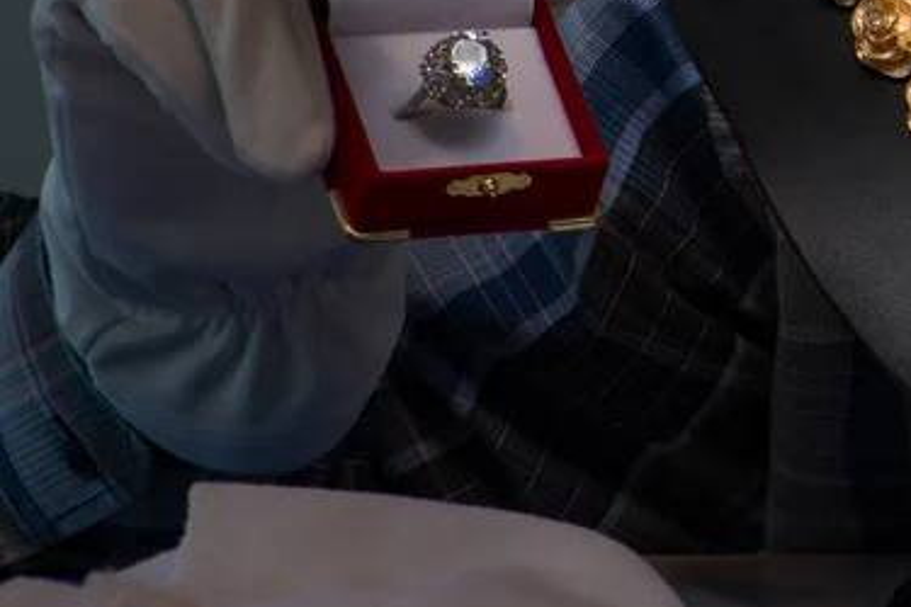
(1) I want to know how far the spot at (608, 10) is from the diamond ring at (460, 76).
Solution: Approximately 0.222 metres.
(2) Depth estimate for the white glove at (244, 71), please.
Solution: 0.687 metres.
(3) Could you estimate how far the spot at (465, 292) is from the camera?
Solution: 0.907 metres or so.
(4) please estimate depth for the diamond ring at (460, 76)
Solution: It's 0.695 metres away.
